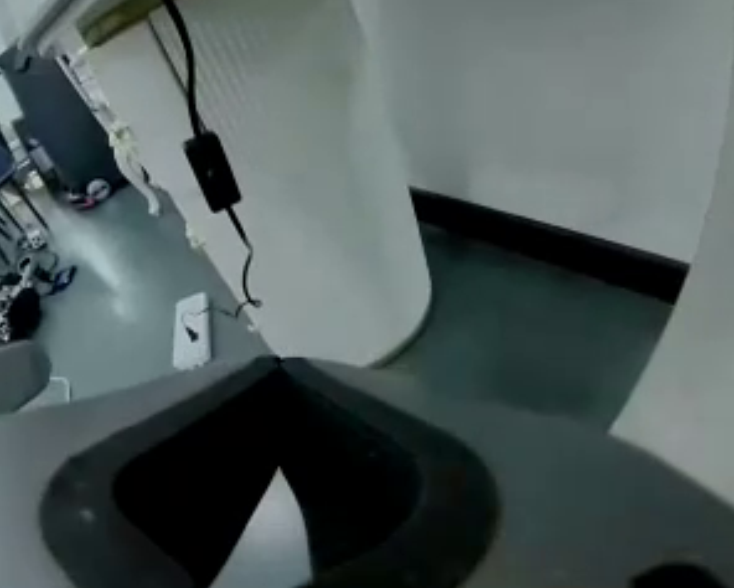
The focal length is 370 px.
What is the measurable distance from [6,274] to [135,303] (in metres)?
0.955

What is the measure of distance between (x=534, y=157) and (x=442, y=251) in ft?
1.082

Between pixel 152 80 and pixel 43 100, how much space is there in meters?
1.974

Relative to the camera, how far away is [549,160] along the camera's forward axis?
26.51 inches

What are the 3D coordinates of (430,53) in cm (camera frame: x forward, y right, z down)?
(64.7, 14.6, -45.7)

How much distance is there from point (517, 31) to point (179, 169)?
0.577 meters

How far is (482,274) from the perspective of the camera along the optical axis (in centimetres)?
87.5

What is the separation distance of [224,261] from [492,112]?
569mm

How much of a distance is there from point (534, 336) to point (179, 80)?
74.4cm

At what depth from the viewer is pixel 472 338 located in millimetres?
782

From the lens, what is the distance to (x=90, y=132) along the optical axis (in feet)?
5.228

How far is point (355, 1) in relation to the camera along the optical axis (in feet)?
2.099

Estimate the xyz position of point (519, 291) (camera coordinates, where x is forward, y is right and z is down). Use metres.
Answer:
(0.819, 0.323, 0.004)

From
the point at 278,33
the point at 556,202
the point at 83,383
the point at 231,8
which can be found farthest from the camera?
the point at 83,383

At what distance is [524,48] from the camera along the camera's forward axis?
0.531 metres

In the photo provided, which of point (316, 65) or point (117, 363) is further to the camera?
point (117, 363)

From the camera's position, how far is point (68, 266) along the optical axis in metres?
1.400

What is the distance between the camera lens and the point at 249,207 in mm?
474

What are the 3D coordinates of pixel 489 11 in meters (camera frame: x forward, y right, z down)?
(0.511, 0.230, -0.443)

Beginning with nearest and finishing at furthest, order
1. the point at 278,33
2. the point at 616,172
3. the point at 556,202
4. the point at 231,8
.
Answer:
1. the point at 231,8
2. the point at 278,33
3. the point at 616,172
4. the point at 556,202

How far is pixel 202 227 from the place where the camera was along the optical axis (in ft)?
1.750

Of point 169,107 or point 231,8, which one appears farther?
point 169,107

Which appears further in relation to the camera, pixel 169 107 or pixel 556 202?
pixel 556 202
